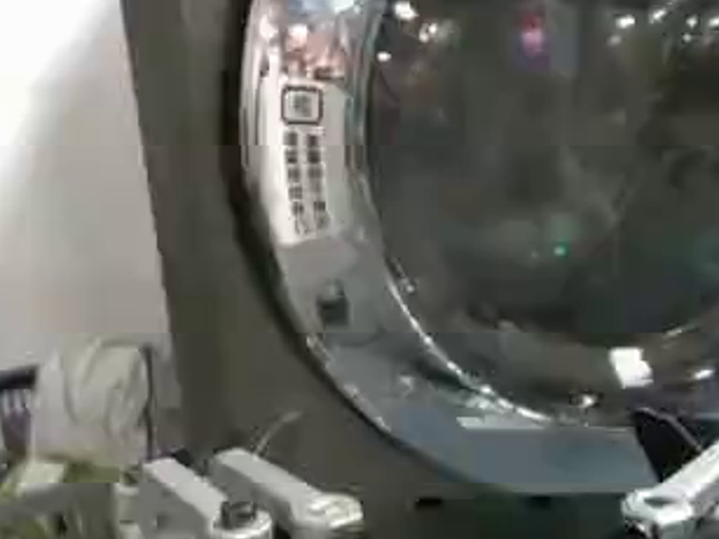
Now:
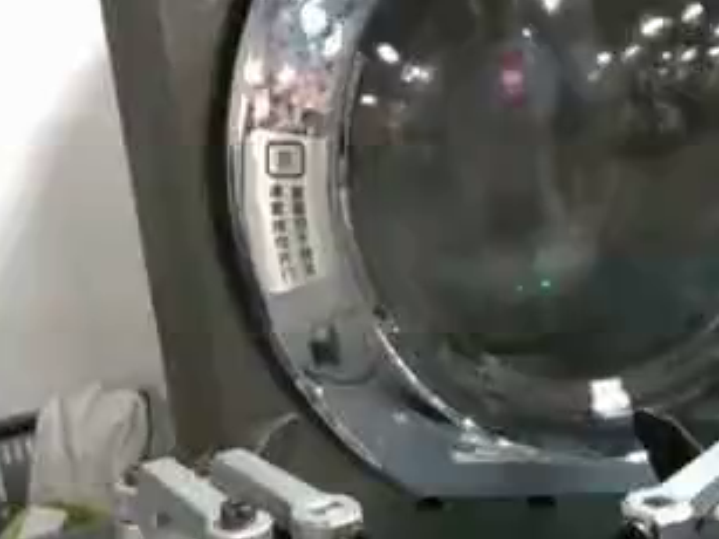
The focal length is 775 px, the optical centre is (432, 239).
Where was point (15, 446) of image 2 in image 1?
[14, 399]
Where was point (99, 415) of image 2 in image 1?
[100, 372]
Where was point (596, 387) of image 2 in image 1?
[615, 356]
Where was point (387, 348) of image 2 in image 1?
[402, 309]
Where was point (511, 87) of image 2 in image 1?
[532, 48]
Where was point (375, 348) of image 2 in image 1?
[387, 307]
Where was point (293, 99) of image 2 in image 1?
[307, 56]
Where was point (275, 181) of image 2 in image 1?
[289, 128]
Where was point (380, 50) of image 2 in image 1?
[397, 6]
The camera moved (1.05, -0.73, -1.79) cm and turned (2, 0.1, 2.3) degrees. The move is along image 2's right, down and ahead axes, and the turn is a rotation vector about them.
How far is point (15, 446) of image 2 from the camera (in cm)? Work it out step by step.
Same point in image 1: (14, 399)
Lens distortion: small
Corrected for the turn = (14, 399) rotated by (-2, -0.1, -2.3) degrees = (16, 444)
Disparity in y = 444 - 446 = -2 px, too small to triangulate
Estimated depth ~ 111.5 cm
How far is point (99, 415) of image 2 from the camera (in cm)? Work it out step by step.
Same point in image 1: (100, 372)
Lens distortion: small
Corrected for the turn = (100, 372) rotated by (-2, -0.1, -2.3) degrees = (102, 414)
Disparity in x = 102 - 99 = 3 px, too small to triangulate
Estimated depth ~ 108.5 cm
